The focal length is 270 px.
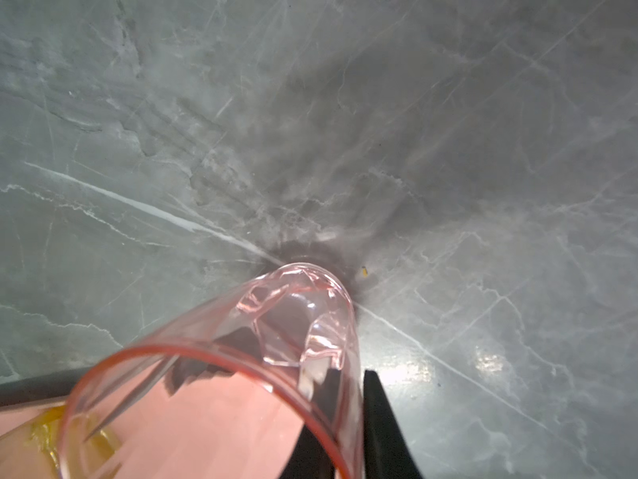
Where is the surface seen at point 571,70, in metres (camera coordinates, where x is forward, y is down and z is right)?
(0.108, -0.071, 0.113)

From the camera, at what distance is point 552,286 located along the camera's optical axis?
0.411 ft

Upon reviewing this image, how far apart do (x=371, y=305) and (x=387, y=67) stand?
0.116 m

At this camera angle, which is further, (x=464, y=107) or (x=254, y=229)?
(x=254, y=229)

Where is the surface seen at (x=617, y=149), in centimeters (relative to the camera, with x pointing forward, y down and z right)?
(10.8, -3.8, 13.6)

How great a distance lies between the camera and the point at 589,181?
11.3 centimetres

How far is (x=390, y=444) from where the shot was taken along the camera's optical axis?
0.063m

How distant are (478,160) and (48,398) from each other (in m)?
0.334

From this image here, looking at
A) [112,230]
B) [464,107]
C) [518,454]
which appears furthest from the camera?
[112,230]

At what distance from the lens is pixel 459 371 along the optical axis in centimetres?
14.5

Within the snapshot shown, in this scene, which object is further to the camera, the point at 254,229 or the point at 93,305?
the point at 93,305

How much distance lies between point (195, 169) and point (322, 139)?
0.254 ft

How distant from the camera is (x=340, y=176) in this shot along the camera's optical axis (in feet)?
0.466

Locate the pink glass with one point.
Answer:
(291, 323)

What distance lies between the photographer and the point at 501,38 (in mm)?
113

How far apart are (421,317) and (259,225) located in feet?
0.338

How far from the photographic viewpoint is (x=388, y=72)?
0.418 ft

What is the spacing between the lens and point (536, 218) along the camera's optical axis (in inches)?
4.80
